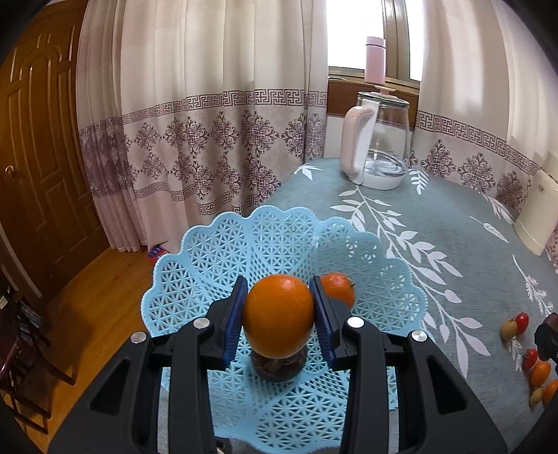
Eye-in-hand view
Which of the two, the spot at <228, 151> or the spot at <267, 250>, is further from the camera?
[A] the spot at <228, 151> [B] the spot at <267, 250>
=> [A] the spot at <228, 151>
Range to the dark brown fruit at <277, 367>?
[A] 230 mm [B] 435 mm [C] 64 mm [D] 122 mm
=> [D] 122 mm
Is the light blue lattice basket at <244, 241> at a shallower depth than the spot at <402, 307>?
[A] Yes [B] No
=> [B] No
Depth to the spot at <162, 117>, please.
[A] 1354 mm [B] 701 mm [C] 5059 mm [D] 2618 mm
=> [B] 701 mm
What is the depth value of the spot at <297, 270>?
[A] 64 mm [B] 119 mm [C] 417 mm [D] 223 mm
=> [D] 223 mm
